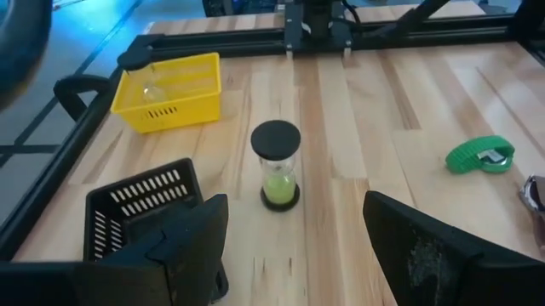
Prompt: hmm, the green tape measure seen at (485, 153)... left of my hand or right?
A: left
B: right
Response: B: right

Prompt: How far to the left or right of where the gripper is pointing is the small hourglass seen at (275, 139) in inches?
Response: left by 0.4 inches

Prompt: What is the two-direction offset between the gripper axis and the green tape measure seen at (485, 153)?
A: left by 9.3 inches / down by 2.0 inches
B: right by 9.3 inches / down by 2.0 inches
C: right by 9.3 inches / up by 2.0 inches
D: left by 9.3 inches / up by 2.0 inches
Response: B: right by 9.3 inches / down by 2.0 inches

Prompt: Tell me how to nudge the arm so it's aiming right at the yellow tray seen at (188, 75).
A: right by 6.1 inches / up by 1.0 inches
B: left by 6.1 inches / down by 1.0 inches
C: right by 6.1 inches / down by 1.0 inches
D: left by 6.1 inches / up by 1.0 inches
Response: D: left by 6.1 inches / up by 1.0 inches

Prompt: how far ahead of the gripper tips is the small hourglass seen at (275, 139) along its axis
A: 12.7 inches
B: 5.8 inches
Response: B: 5.8 inches

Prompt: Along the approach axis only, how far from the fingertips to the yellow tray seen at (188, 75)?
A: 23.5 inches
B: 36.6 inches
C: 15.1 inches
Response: C: 15.1 inches

